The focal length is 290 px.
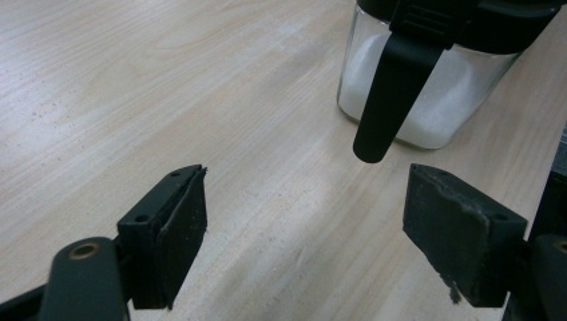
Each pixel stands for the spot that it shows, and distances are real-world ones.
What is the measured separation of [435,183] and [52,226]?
0.166 m

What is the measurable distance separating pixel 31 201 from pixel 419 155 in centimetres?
20.7

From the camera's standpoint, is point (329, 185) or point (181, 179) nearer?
point (181, 179)

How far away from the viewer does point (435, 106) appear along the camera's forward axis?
140mm

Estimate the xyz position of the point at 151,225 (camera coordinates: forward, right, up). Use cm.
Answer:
(6.4, -2.9, -1.4)

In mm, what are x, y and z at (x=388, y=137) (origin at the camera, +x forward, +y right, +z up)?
(125, 45, 10)

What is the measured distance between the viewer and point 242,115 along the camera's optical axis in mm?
180

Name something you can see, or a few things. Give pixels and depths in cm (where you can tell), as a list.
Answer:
- glass jar (428, 94)
- worktop (134, 100): 18.5 cm

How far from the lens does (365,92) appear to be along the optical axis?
0.507 feet

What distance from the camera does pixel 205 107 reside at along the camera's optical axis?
7.22 inches

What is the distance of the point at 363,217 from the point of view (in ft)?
0.473

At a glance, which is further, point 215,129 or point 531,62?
point 531,62

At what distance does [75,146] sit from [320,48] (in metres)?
0.174

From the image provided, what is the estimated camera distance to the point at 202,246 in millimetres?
135

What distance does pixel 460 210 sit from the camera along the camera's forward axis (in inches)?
2.89

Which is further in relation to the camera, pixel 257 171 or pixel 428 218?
pixel 257 171

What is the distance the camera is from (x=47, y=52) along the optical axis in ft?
0.691

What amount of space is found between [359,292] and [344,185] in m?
0.053
